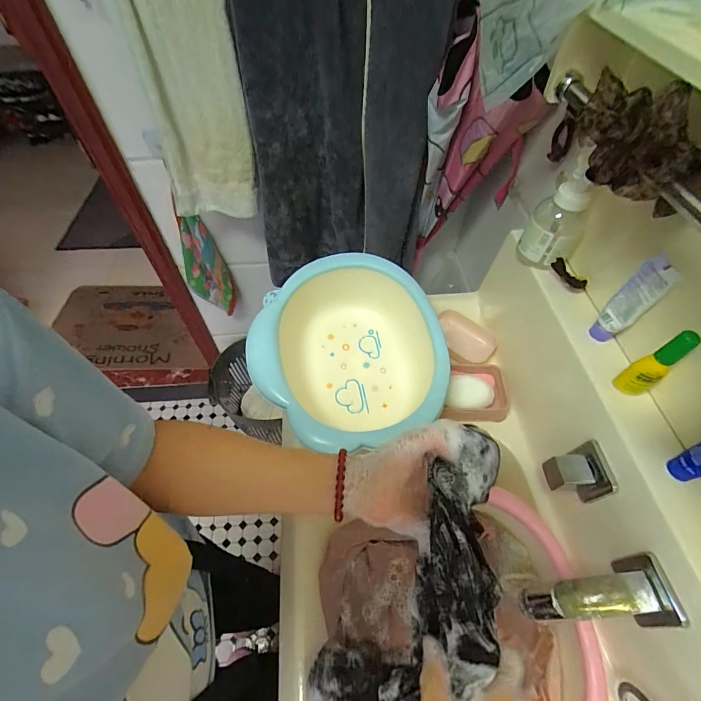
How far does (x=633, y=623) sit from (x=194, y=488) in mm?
482

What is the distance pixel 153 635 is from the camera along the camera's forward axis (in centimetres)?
26.1

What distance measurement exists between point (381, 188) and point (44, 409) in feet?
2.370

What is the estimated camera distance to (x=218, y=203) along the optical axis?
81.3cm

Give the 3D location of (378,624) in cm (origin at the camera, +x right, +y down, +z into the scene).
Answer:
(3.2, 31.0, 42.6)

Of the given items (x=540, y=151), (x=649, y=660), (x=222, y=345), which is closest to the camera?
(x=649, y=660)

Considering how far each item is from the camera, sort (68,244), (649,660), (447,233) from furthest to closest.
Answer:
1. (68,244)
2. (447,233)
3. (649,660)

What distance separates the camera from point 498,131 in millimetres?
603

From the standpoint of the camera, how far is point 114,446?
0.276 m

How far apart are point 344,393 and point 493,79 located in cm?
44.5

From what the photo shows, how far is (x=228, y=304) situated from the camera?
1099 millimetres

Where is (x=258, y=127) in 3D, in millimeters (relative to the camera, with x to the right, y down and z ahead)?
(-161, -388, 655)

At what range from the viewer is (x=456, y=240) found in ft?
3.474

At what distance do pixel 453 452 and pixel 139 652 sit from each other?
27.0cm

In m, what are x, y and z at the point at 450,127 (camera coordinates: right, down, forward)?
(0.170, -0.381, 0.643)

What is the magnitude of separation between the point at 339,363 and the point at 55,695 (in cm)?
49.9

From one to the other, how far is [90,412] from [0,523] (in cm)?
8.9

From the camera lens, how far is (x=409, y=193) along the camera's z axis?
0.795 metres

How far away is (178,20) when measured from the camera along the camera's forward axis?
0.630m

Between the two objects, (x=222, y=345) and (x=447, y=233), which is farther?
(x=222, y=345)

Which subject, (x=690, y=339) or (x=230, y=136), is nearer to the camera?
(x=690, y=339)

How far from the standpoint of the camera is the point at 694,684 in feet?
1.174

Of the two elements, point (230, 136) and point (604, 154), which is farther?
point (230, 136)
